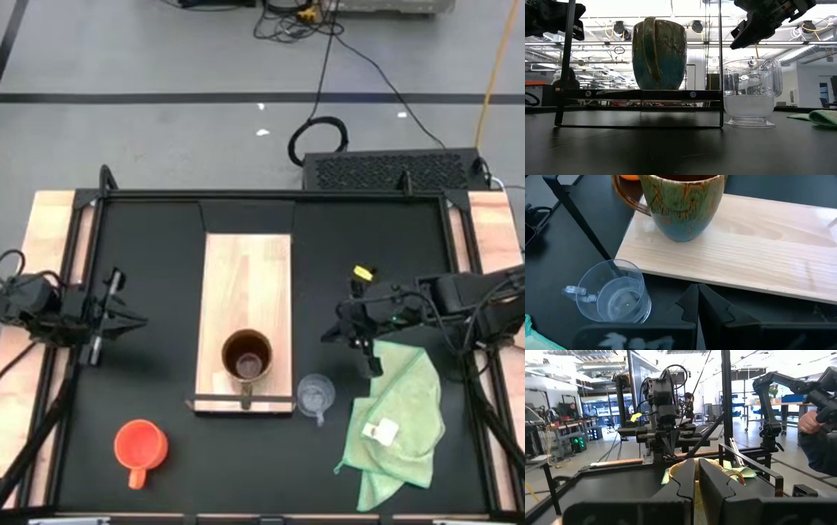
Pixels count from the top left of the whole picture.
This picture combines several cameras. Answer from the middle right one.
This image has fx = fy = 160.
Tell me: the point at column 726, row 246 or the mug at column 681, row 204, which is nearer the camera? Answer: mug at column 681, row 204
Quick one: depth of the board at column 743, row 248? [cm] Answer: 25.5
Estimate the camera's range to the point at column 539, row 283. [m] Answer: 0.255
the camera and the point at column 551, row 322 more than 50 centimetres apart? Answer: no
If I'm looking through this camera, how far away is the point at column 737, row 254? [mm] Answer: 248
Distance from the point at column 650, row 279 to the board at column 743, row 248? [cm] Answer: 16.3
